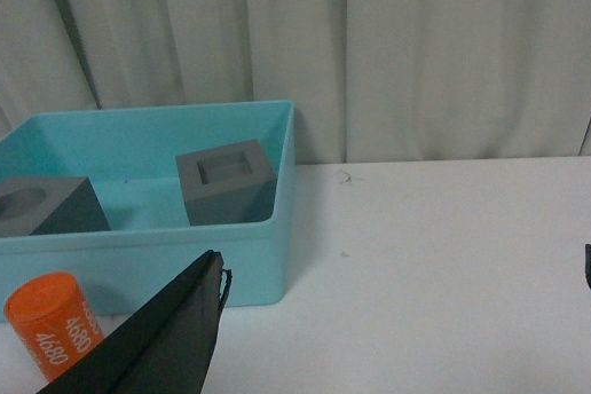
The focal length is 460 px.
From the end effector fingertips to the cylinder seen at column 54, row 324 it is 32.6 cm.
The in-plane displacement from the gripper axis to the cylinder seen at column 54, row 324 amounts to 22.0 cm to the left and 19.6 cm down.
